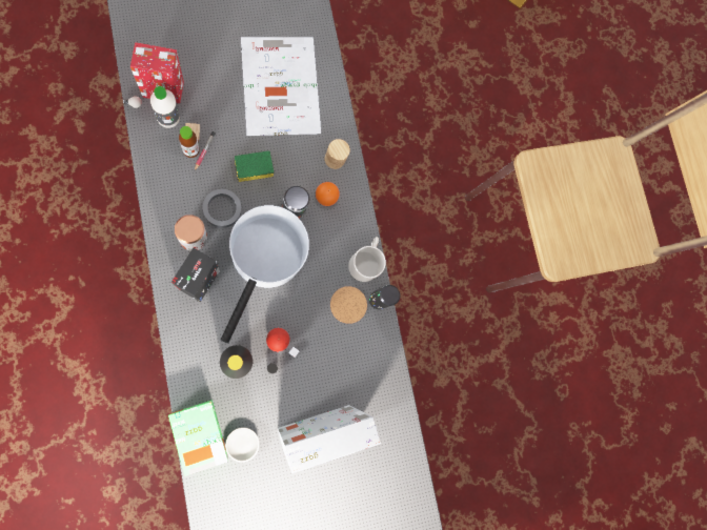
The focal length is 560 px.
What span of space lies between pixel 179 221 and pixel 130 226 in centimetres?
77.8

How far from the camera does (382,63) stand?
2326mm

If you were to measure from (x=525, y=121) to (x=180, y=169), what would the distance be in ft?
5.059

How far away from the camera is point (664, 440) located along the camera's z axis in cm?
229.5

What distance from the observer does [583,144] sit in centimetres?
190.6

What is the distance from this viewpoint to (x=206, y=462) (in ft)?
4.375

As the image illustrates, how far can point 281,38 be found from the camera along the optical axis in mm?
1608

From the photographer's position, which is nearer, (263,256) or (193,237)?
(193,237)

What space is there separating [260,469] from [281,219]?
2.149 ft

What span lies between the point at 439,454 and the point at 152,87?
160.5 cm

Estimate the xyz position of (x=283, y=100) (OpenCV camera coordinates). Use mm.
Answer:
(-201, -470, 1580)

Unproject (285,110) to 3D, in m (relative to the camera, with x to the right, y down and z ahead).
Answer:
(-0.194, -0.438, 1.576)

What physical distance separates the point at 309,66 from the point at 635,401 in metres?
1.811

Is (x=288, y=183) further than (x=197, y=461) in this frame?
Yes

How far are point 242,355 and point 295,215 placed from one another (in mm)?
416

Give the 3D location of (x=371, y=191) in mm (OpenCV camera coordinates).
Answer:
(71, -291, 2230)

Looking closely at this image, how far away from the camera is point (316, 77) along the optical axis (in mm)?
1609

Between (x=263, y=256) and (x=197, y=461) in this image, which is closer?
(x=197, y=461)

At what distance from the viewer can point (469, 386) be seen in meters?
2.181

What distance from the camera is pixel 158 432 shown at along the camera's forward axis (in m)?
1.941

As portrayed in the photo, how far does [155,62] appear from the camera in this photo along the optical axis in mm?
1353
